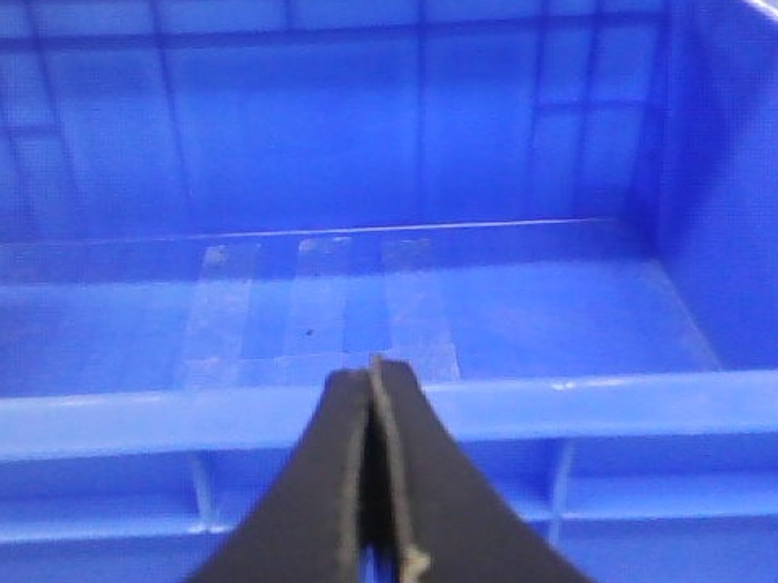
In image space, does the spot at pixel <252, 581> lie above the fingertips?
No.

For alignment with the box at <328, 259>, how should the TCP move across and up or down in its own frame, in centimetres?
Shift 2 cm to the left and 11 cm down.

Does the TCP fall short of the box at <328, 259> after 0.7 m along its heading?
No

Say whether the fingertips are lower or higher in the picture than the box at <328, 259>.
In the picture, the fingertips appear lower than the box at <328, 259>.

